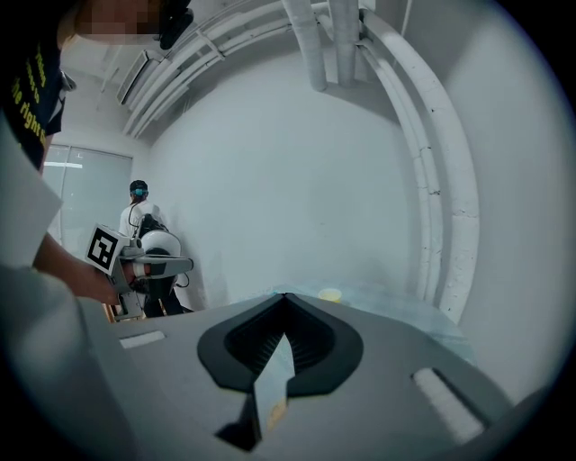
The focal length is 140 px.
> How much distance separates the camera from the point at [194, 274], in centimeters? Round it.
122
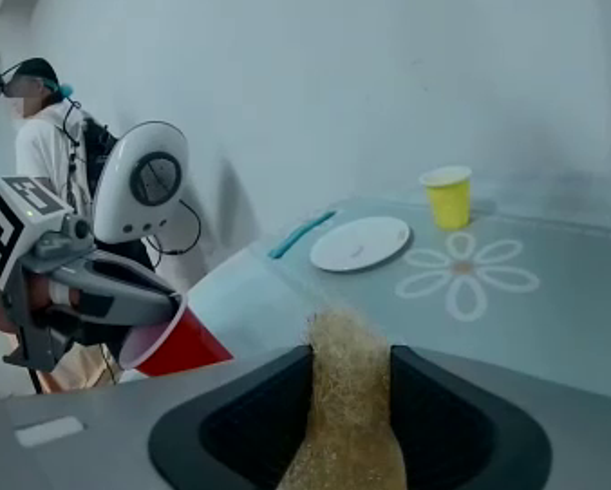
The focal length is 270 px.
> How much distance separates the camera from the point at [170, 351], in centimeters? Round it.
20
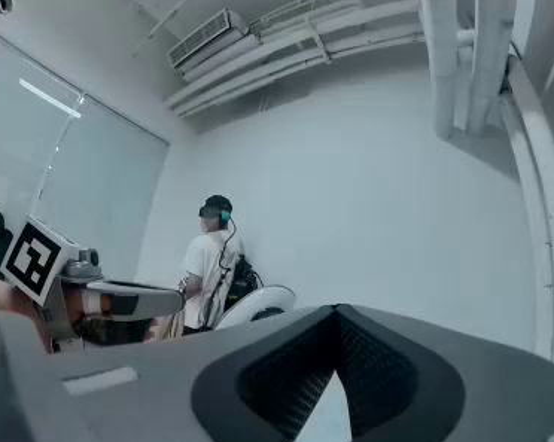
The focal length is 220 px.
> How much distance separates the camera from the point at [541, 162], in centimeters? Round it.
41
